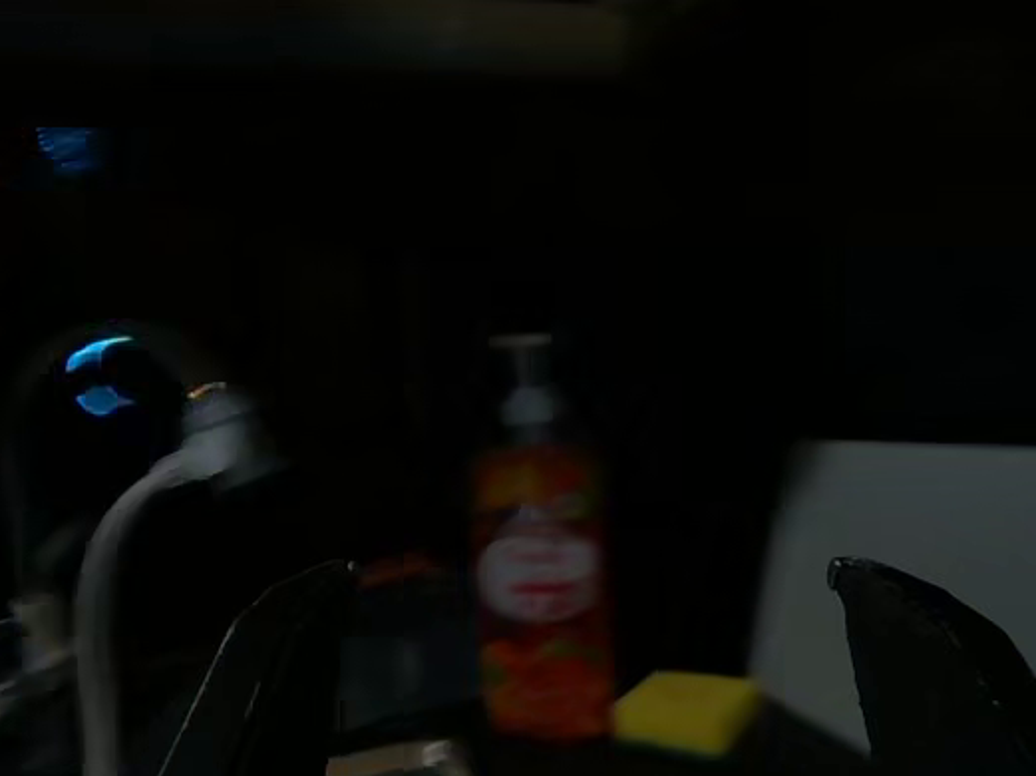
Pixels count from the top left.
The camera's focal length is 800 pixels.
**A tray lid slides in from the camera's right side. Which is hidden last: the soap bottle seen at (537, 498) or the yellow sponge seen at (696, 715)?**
the soap bottle

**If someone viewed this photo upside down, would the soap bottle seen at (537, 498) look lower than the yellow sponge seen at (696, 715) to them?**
yes

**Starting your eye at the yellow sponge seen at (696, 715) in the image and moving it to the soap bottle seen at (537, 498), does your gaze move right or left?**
left

